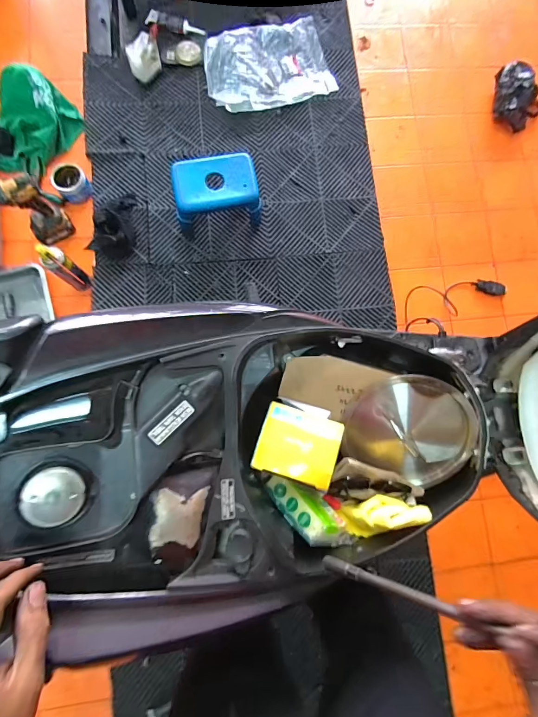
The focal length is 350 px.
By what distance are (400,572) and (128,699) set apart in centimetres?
87.2

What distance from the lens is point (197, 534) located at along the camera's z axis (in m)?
0.391

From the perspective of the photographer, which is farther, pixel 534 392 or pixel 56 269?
pixel 56 269

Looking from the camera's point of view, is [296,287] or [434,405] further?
[296,287]

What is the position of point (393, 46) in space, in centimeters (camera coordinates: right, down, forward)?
(48.3, -121.7, 137.8)

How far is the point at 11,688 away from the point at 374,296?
123.2 cm

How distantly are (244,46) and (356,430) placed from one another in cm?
144.4

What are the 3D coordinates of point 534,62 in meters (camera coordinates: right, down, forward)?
(1.039, -1.161, 1.386)

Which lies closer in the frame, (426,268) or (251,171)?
(251,171)

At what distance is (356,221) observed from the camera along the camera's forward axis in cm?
128.6

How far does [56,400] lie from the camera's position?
38.3 cm

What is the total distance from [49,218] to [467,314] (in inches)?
56.28

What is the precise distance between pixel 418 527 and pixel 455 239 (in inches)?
44.07

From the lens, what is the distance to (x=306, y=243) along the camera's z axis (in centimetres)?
125.1

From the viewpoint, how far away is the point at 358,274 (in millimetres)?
1254

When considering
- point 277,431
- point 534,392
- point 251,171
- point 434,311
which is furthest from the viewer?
point 434,311

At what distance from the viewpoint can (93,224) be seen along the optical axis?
1.193 meters

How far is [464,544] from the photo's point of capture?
3.830ft

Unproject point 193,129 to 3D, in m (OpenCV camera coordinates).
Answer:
(-0.278, -0.838, 1.294)

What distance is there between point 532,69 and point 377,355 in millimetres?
1541

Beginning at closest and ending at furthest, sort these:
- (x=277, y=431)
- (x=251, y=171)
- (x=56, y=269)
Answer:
(x=277, y=431) → (x=56, y=269) → (x=251, y=171)

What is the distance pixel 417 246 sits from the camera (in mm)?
1265

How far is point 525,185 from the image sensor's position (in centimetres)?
134.7
